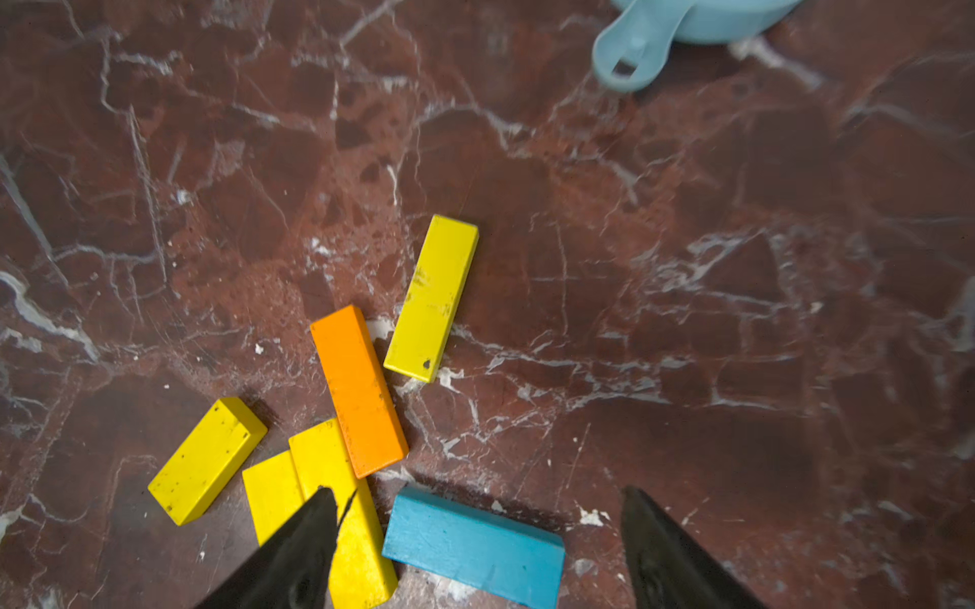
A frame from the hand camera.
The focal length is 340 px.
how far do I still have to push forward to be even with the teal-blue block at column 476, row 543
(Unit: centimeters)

roughly 4.3 cm

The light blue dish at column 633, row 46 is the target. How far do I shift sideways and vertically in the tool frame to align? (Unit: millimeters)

85 mm right / 122 mm up

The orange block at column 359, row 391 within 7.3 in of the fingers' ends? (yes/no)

yes

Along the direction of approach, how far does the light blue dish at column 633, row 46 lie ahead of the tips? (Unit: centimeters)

roughly 16.6 cm

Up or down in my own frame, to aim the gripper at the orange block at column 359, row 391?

down

